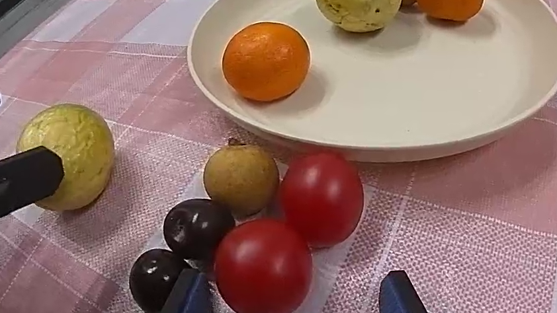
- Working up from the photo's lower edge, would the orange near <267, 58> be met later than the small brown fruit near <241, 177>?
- yes
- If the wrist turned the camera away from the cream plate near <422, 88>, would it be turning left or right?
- left
